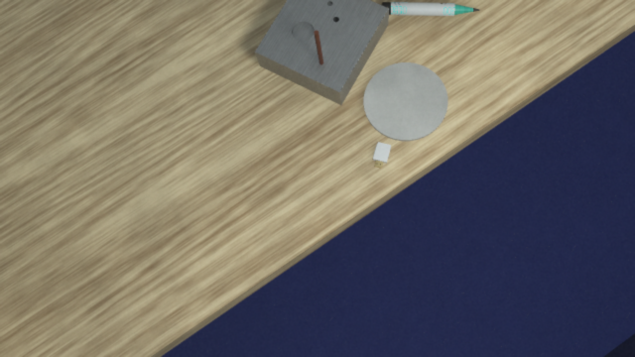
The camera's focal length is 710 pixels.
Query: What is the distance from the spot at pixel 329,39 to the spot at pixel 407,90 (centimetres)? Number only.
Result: 10.0
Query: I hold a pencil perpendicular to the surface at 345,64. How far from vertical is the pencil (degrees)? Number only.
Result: 0
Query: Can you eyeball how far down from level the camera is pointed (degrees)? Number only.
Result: 72
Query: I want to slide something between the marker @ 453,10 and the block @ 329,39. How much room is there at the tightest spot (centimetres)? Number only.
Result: 0.5
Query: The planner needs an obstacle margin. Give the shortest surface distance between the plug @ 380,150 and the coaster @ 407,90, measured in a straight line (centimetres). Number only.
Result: 0.8
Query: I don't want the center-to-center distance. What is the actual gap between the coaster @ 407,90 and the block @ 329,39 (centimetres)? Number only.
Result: 1.4
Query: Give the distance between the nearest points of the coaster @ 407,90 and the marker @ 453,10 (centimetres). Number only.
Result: 5.7
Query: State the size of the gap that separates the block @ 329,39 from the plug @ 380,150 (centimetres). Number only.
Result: 5.9
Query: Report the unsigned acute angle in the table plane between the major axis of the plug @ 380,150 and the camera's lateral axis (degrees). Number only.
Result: 74
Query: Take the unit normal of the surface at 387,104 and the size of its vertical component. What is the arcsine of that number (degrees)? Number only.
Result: 90
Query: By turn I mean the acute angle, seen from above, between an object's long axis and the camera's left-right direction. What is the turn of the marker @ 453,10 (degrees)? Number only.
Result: 4
